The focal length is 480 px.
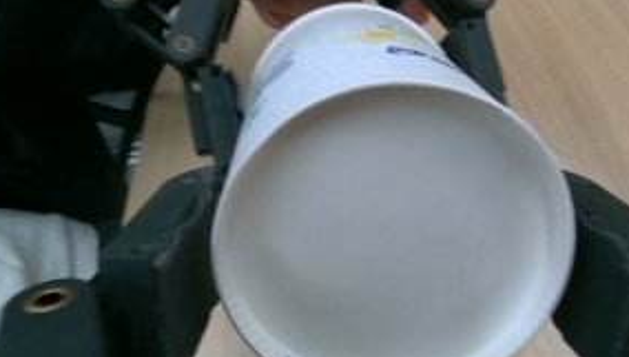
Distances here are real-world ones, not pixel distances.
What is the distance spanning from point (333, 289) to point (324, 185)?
0.02 meters

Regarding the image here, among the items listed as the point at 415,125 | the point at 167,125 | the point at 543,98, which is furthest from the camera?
the point at 167,125

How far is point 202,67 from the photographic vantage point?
13.5 centimetres

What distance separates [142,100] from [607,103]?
1.136 feet

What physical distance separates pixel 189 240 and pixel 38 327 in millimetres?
22

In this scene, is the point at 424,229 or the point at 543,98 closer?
the point at 424,229

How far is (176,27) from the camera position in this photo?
13.6 cm

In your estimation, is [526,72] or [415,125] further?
[526,72]

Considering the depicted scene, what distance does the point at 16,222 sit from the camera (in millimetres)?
349

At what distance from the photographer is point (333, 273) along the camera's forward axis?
75 mm

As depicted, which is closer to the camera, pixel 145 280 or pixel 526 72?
pixel 145 280

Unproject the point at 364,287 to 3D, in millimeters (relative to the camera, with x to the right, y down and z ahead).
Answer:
(8, 17, 75)

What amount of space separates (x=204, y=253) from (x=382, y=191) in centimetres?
3.2

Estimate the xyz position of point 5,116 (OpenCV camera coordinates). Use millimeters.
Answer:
(-261, -53, 415)

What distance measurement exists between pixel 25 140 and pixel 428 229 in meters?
0.45

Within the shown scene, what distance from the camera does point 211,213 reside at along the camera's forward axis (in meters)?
0.08

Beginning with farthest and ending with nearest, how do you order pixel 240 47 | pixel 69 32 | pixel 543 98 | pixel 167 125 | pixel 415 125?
pixel 240 47
pixel 167 125
pixel 69 32
pixel 543 98
pixel 415 125

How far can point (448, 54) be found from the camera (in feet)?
0.48

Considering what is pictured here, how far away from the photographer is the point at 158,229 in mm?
75

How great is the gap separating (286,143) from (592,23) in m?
0.29

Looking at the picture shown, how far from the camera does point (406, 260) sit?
74mm

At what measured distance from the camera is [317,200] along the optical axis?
0.07 meters

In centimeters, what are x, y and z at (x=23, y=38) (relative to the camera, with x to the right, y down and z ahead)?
(-18.2, -8.8, 30.6)
